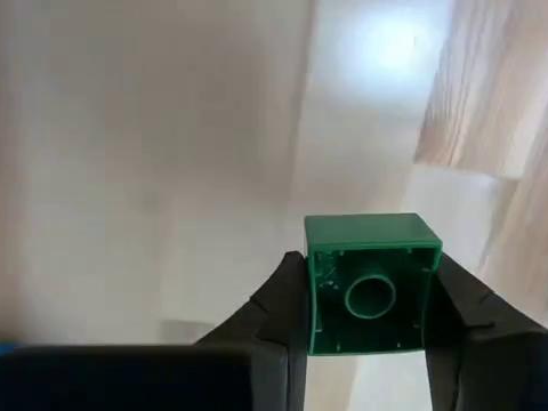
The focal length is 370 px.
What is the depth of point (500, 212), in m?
0.154
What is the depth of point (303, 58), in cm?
12.8
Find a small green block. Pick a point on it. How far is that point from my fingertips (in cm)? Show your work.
Where the fingertips would meet: at (348, 272), depth ≈ 10.9 cm
Small green block: at (372, 251), depth ≈ 8.6 cm
Forward = object depth - fingertip depth = 8.6 - 10.9 = -2.3 cm
Right of the fingertips ≈ 0.3 cm
Down from the fingertips ≈ -0.9 cm
Straight-line distance = √(forward² + right² + down²) = √((-2.3)² + 0.3² + (-0.9)²) = 2.5 cm
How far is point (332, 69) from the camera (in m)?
0.130
